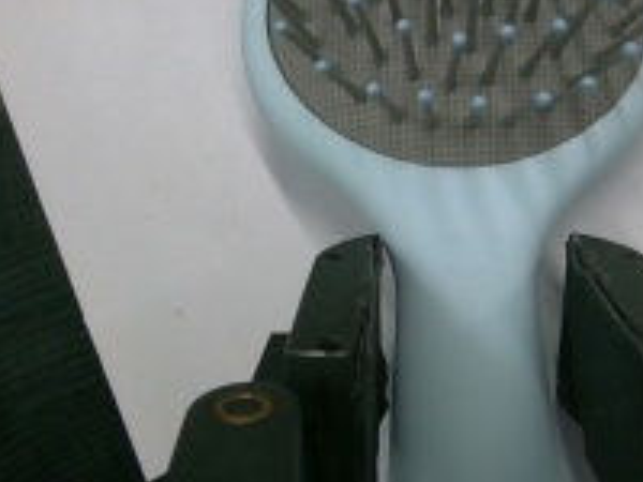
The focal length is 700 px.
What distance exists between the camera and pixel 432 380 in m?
0.089

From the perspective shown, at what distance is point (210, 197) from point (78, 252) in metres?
0.026

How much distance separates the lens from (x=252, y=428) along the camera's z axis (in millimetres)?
66

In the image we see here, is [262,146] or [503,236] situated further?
[262,146]

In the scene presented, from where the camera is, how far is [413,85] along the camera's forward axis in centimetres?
9.8

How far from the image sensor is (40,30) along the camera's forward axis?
154 millimetres

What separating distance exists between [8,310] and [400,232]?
197 millimetres

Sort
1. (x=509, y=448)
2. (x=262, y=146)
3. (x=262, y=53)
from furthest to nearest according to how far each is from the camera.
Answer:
(x=262, y=146)
(x=262, y=53)
(x=509, y=448)

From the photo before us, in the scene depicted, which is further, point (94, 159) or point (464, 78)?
point (94, 159)

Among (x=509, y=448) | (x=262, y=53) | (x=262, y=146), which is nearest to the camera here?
(x=509, y=448)

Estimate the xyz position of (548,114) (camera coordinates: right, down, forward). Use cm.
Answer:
(3.2, -1.8, 9.5)

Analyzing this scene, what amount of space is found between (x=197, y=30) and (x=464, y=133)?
0.071m

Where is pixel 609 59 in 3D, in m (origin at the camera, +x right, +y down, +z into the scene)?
(0.040, -0.025, 0.094)

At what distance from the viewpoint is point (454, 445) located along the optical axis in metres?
0.086

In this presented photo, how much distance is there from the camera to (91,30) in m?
0.151

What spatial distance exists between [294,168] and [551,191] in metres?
0.052

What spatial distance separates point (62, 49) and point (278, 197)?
2.32 inches

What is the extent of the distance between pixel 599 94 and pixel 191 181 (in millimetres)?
74

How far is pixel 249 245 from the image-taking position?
12.6cm

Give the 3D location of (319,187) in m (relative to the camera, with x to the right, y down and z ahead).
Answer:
(0.000, -0.009, 0.124)

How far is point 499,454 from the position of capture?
8.5cm

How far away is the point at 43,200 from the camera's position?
0.463ft
